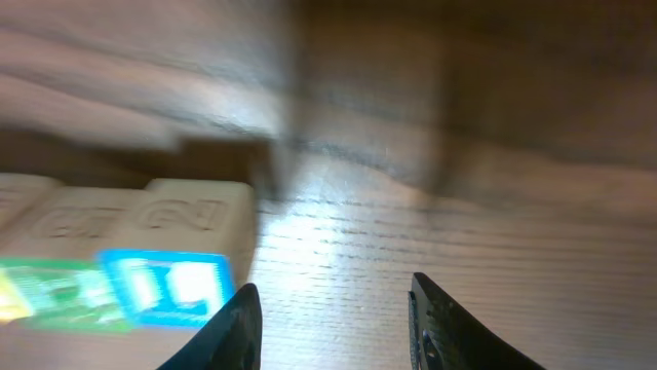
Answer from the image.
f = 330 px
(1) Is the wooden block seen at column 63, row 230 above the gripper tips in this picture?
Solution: yes
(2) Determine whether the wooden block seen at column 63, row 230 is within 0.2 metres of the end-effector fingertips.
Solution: yes
